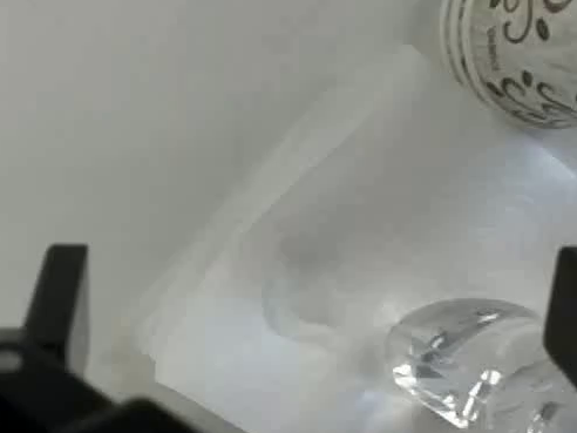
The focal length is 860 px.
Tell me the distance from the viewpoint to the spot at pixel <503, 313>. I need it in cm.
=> 41.7 cm
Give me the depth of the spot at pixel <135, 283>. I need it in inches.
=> 14.4 in
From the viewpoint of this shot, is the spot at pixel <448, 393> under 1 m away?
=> Yes
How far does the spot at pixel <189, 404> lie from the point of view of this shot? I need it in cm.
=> 38.7 cm
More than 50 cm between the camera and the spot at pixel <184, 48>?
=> No
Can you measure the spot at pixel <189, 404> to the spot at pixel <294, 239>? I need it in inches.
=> 3.5 in
